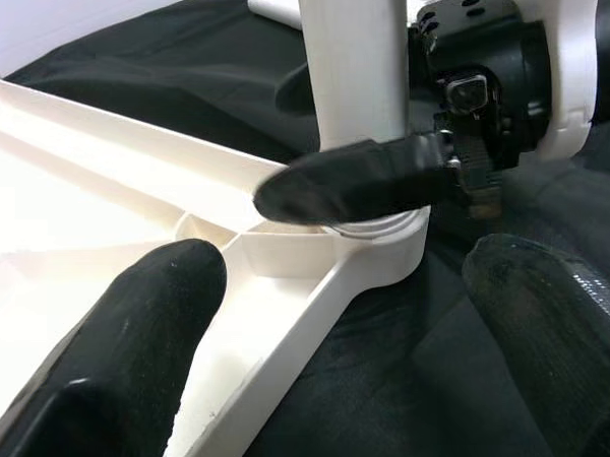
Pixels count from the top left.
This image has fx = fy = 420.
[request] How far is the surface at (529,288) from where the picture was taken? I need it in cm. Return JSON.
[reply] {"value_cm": 7.3}
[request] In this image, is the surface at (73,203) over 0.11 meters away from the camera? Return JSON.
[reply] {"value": true}
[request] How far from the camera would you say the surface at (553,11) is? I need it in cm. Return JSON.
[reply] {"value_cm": 11.2}
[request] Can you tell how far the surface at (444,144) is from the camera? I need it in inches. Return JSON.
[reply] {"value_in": 4.8}
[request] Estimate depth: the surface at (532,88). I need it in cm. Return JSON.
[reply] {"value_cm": 12.2}
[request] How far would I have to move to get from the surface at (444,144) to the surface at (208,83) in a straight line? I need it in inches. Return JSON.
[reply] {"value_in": 10.0}
